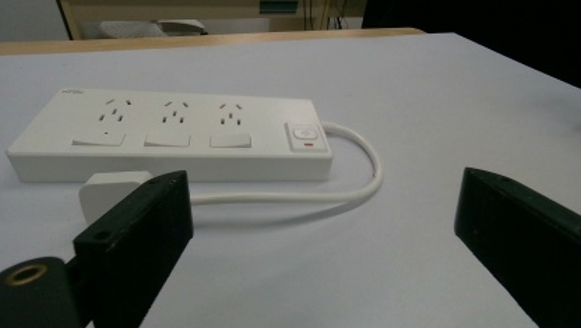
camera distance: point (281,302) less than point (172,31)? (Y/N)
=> Y
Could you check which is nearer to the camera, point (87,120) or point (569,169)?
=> point (87,120)
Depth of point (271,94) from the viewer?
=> 340 mm
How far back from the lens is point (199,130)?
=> 230 mm
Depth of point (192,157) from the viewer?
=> 209 mm
